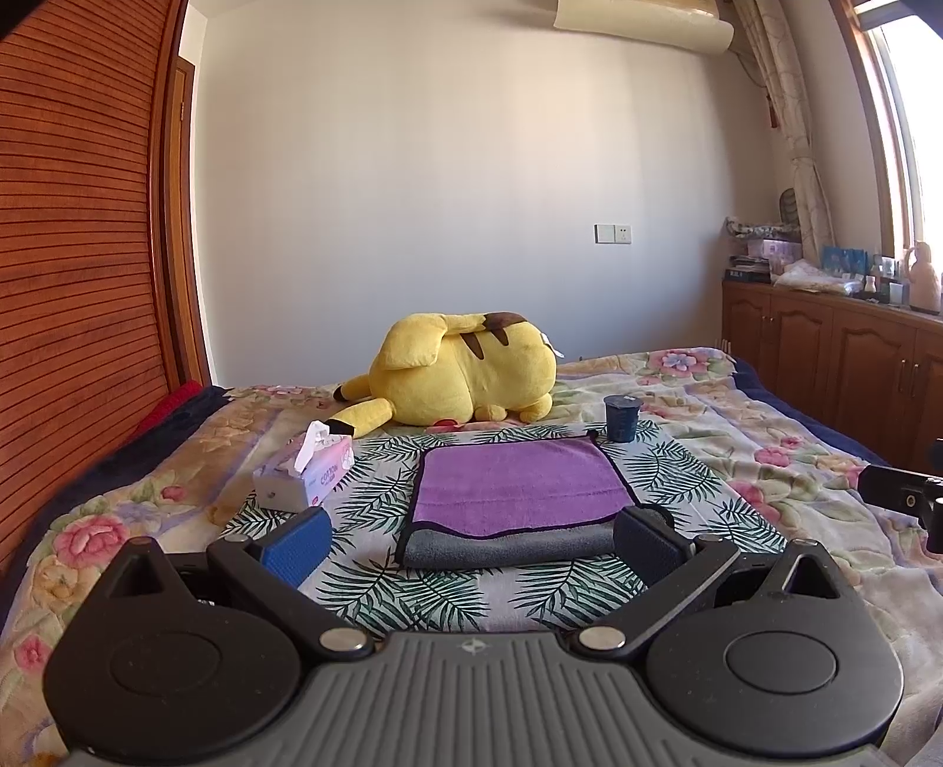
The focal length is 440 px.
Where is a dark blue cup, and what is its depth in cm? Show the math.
Pixel: (620, 406)
Edge pixels: (623, 395), (623, 442)
Apparent size = 442 − 395 = 47 px
True size ≈ 7.8 cm
Distance from the camera = focal length × true size ÷ apparent size = 440 × 7.8 ÷ 47 = 73.0 cm
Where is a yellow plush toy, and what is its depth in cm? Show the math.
Pixel: (460, 369)
Edge pixels: (435, 314), (444, 420)
Apparent size = √((444 − 435)² + (420 − 314)²) = 106 px
True size ≈ 21.2 cm
Distance from the camera = focal length × true size ÷ apparent size = 440 × 21.2 ÷ 106 = 88.0 cm
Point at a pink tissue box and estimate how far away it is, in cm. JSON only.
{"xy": [280, 488], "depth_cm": 51.8}
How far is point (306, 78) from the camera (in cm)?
143.6
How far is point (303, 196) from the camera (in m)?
1.621
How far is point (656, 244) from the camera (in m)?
1.745
